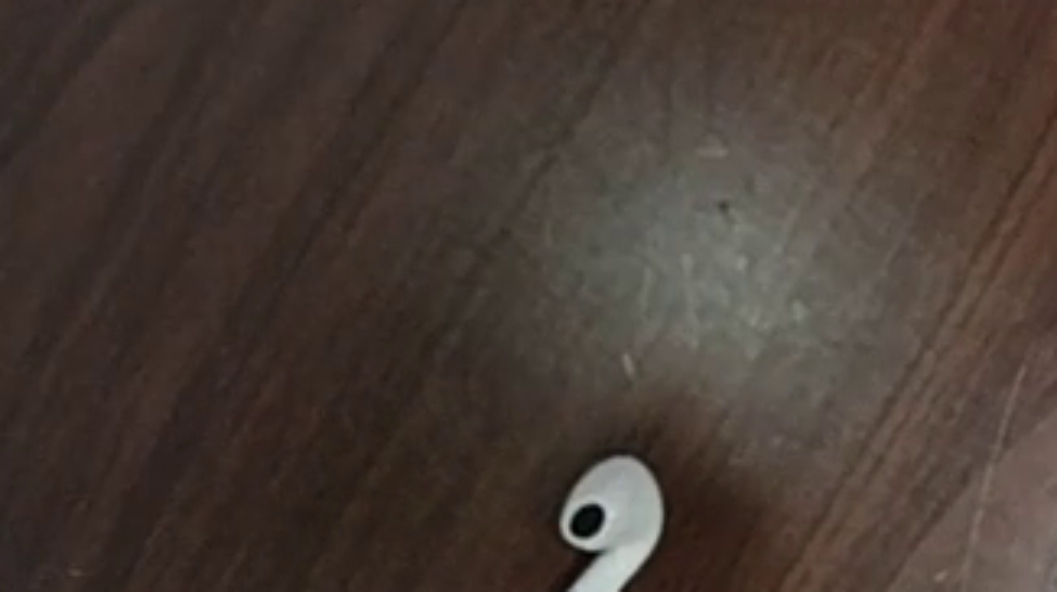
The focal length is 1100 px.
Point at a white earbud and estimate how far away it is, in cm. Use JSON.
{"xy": [616, 499], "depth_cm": 17.2}
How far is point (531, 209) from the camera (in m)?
0.188
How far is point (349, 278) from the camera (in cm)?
18.7
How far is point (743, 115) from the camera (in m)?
0.190
